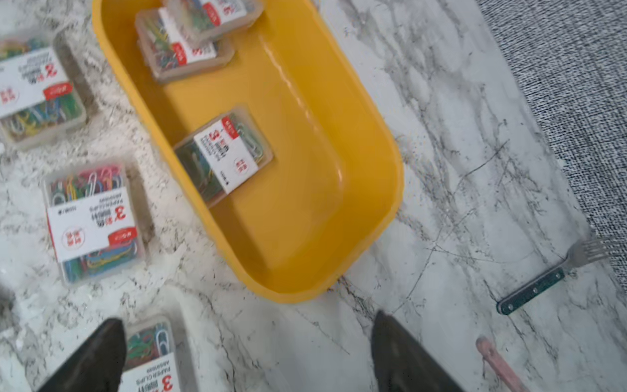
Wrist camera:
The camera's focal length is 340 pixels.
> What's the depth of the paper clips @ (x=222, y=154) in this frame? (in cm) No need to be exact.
24cm
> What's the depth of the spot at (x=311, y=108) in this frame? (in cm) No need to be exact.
32cm
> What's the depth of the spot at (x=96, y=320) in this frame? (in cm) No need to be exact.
22cm
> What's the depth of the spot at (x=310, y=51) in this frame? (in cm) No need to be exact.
29cm
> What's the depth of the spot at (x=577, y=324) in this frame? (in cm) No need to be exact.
49cm
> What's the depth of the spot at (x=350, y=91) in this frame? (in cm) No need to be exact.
29cm
